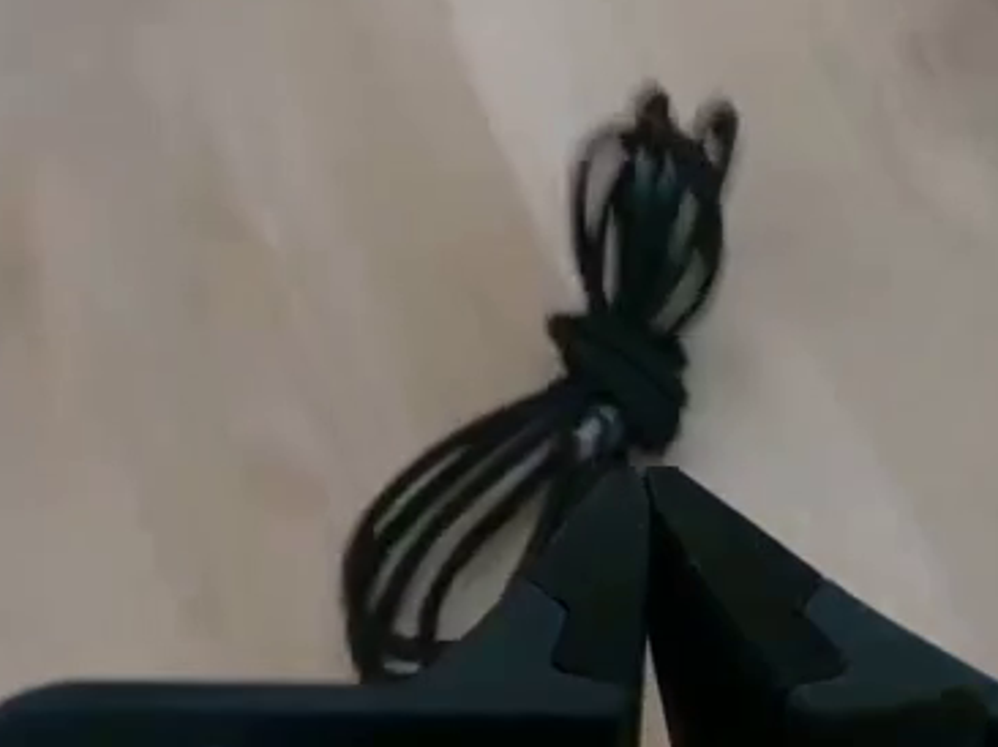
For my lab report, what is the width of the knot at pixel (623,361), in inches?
Close to 0.8 in.
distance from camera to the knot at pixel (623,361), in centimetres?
It's roughly 18.9 cm from the lens.
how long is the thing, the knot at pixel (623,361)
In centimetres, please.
3.1 cm.
